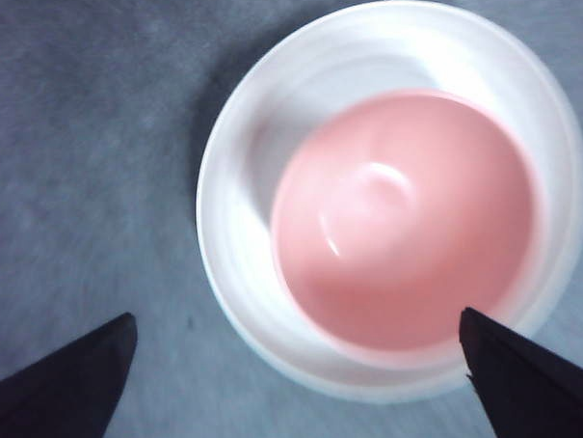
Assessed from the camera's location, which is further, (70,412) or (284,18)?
(284,18)

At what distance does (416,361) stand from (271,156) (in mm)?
121

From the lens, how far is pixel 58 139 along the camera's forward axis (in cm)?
22.2

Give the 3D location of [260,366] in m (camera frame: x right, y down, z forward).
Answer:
(-0.018, 0.084, 0.251)

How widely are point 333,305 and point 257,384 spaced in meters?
0.080

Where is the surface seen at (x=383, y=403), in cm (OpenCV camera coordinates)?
(5.5, 11.1, 26.4)

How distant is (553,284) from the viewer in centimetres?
26.6

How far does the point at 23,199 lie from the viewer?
0.225 m

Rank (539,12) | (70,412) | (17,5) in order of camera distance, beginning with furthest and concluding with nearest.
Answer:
(539,12), (17,5), (70,412)

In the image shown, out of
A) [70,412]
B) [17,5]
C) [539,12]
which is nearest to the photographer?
[70,412]

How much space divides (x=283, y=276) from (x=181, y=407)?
11.6cm

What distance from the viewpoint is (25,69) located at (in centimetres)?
21.6

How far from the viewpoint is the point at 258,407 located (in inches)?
10.03

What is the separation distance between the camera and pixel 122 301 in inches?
9.34

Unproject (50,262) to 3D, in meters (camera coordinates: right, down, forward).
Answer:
(-0.125, 0.023, 0.230)

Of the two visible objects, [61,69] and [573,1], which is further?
[573,1]

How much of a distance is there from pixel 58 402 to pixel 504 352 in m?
0.095

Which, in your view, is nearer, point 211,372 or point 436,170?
point 436,170

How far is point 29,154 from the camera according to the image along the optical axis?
0.222m

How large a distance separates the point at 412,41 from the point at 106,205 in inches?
6.99

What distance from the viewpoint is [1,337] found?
0.764 feet

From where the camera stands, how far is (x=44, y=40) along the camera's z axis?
0.215 meters

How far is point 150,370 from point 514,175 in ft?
0.694
